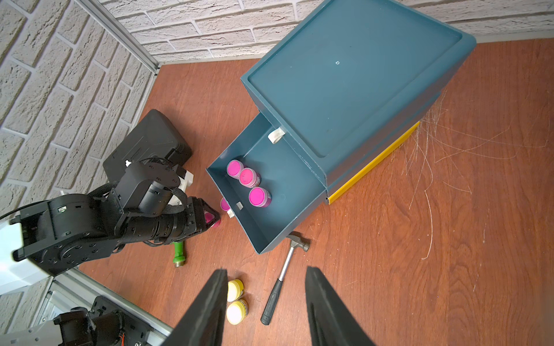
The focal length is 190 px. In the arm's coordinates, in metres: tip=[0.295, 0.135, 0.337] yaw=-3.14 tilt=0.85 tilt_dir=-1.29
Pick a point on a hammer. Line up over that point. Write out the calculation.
Hammer: pixel (297, 243)
Spot straight below the gripper: (316, 253)
Error right in the image ≈ -0.035 m
Error up in the image ≈ 0.017 m
Image right, in the arm's axes = (cos(yaw), sin(yaw)) = (cos(-3.14), sin(-3.14)) = (-1.000, -0.002)
Image up, in the arm's axes = (-sin(yaw), cos(yaw)) = (0.002, -1.000)
Move = error right × image right + error up × image up = -0.035 × (-1.000, -0.002) + 0.017 × (0.002, -1.000) = (0.035, -0.017) m
Target = tip + move = (0.295, 0.135) + (0.035, -0.017) = (0.330, 0.118) m
Distance to move = √(0.035² + (-0.017)²) = 0.039 m
Lined up before moving (within 0.02 m)? 0.039 ≥ 0.02, so no
